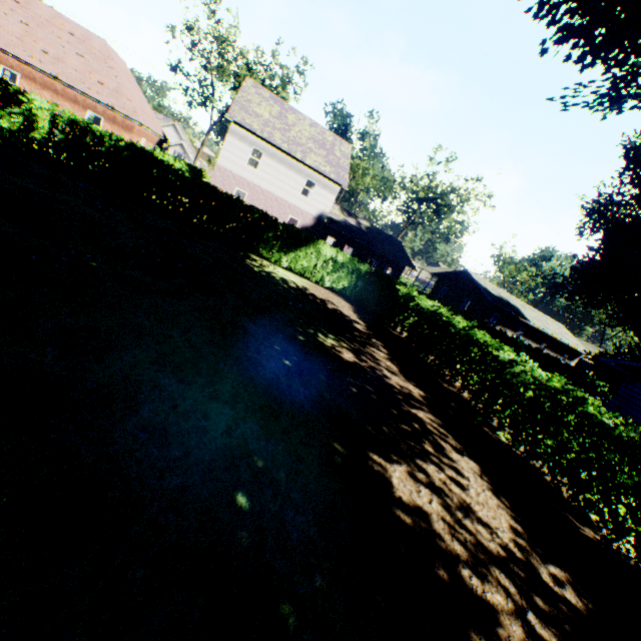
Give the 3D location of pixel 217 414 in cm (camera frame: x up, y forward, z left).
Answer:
(-129, 442, 142)

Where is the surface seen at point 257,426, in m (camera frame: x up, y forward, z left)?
(-1.51, 4.59, 0.90)

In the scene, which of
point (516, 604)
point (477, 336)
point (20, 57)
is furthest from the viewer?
point (20, 57)

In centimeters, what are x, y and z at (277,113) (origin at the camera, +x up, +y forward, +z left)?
(1828, 2833, 376)

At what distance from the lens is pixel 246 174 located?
26.8 meters

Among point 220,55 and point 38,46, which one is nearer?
point 38,46

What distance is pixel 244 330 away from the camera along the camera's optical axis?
7480 millimetres

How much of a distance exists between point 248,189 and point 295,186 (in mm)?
4059

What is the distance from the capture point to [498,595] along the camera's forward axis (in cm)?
388

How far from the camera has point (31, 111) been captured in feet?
41.4

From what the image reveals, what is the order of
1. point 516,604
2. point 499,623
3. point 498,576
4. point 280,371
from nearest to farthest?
point 499,623 → point 516,604 → point 498,576 → point 280,371

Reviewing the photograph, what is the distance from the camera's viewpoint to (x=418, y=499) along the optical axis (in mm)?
4828

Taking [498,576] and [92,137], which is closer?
[498,576]

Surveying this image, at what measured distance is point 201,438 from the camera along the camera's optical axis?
12.8 ft

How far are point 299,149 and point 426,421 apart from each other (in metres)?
26.7

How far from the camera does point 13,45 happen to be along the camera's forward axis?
21.0 metres

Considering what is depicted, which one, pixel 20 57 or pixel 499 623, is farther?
pixel 20 57

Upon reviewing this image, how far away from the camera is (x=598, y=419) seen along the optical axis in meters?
6.73

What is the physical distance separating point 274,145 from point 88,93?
1314 centimetres

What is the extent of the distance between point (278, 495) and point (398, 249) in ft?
110

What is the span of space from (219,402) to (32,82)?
3012cm

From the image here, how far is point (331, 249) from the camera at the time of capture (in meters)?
17.1

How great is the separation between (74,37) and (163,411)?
112 ft
